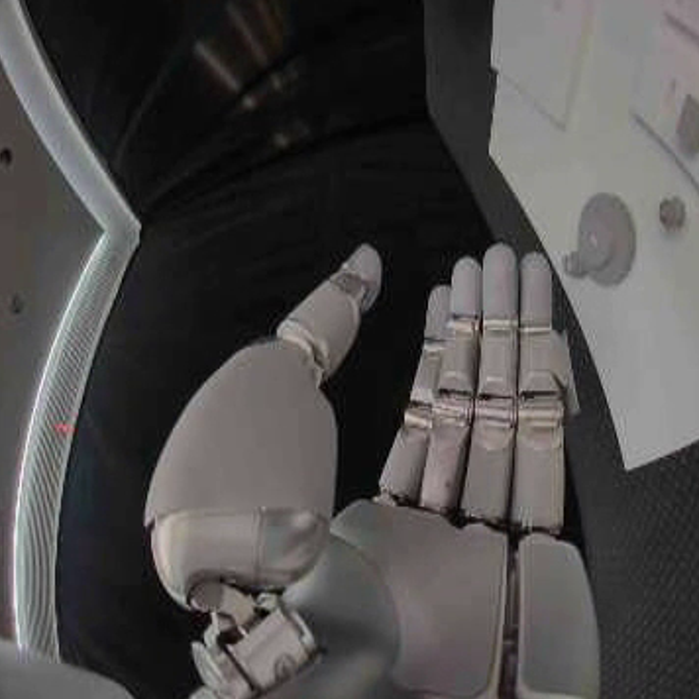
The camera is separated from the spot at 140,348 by 102.4 centimeters.
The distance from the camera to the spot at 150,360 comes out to 97.8 centimeters.
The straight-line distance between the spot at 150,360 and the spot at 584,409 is 134.5 centimeters.
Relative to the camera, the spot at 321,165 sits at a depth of 117.8 centimeters.
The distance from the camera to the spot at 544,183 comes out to 20.4 centimeters.
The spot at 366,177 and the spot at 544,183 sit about 99.6 centimeters from each other.
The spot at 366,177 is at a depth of 107.6 centimeters.
